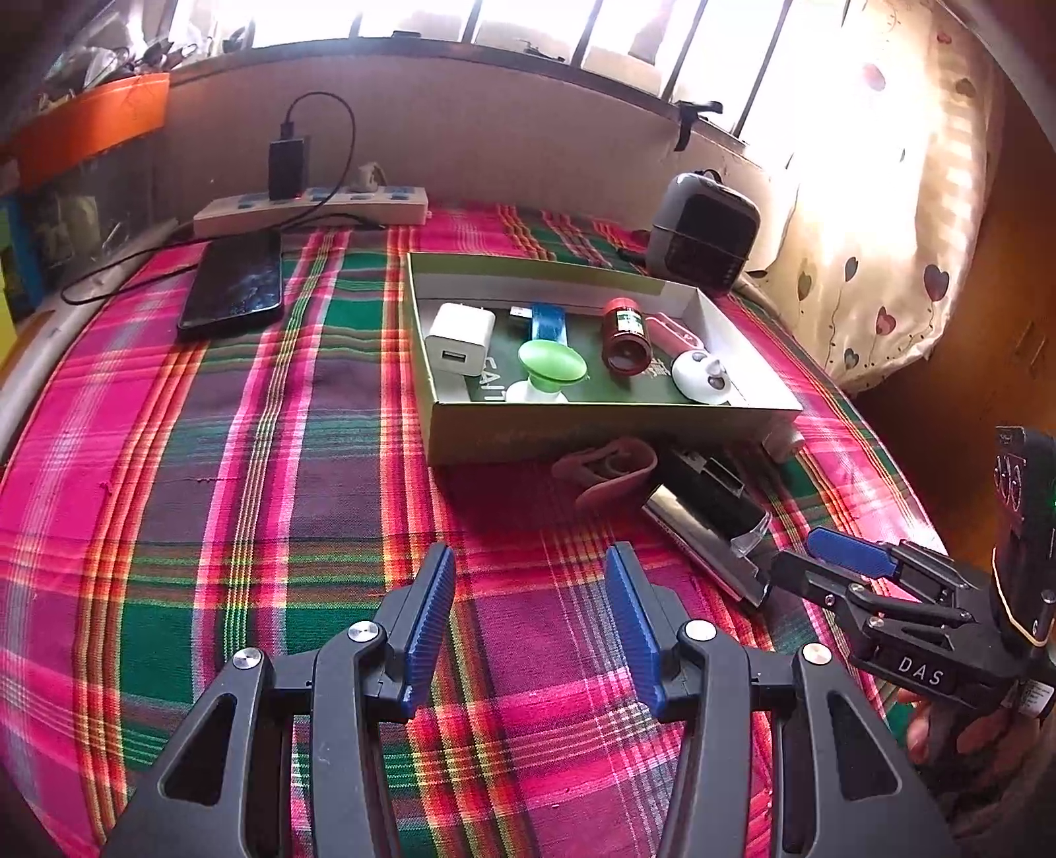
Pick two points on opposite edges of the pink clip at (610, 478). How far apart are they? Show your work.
Real span ≈ 2.4 cm
Edges: (595, 449), (620, 497)
Apparent span = √((620 - 595)² + (497 - 449)²) = 54 px
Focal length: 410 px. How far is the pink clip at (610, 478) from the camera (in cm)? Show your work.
Depth = focal length · real span / apparent span = 410 · 2.4 / 54 = 18.2 cm
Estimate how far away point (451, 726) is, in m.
0.11
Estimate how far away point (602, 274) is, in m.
0.28
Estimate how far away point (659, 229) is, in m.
0.38
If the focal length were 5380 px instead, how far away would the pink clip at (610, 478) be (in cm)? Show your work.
Depth = focal length · real span / apparent span = 5380 · 2.4 / 54 = 239.1 cm
